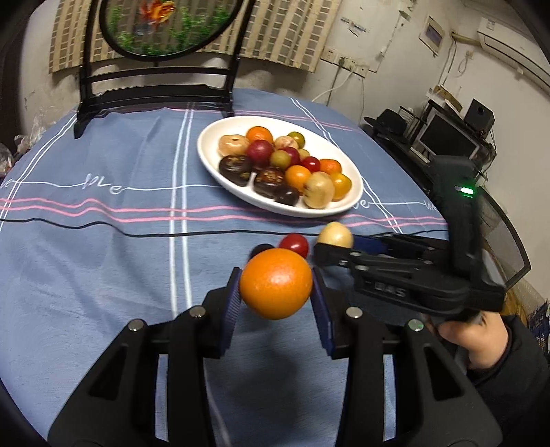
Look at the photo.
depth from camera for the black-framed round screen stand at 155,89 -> That's 0.338 metres.
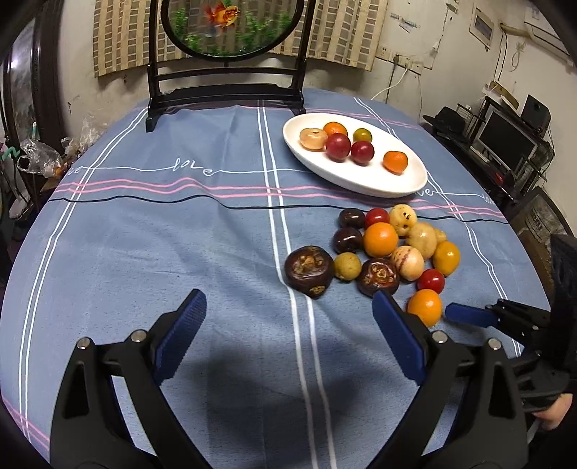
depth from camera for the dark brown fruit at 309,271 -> That's 0.182 metres.
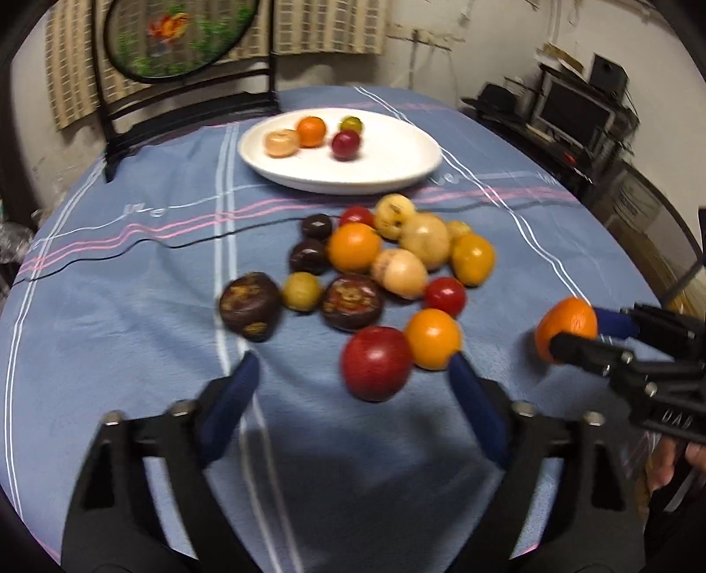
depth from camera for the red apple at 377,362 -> That's 0.130 metres.
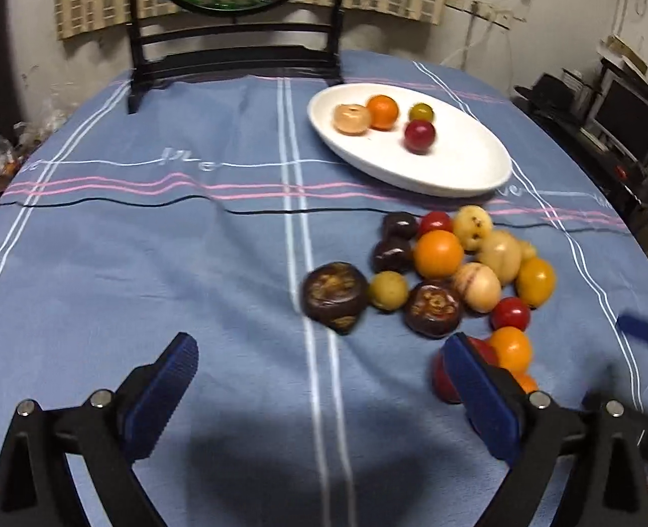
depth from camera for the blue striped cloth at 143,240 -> That's 0.212 metres.
